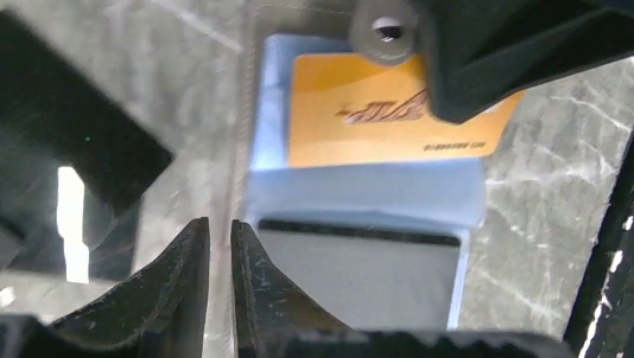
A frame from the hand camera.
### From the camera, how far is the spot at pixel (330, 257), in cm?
21.1 cm.

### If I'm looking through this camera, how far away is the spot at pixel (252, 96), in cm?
20.2 cm.

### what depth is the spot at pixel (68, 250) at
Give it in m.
0.199 m.

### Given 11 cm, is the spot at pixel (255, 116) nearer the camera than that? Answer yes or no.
No.

